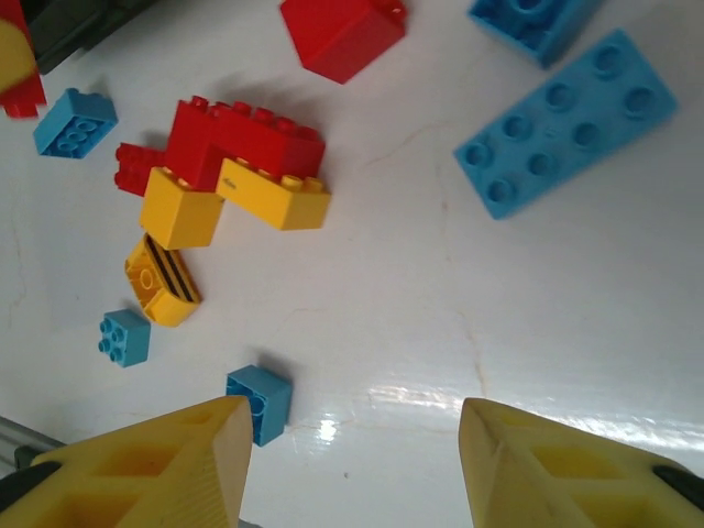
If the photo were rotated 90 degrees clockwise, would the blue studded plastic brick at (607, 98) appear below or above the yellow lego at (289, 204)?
below
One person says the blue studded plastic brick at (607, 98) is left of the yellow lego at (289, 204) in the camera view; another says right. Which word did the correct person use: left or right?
right
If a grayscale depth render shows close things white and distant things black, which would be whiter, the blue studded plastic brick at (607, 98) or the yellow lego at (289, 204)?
the blue studded plastic brick
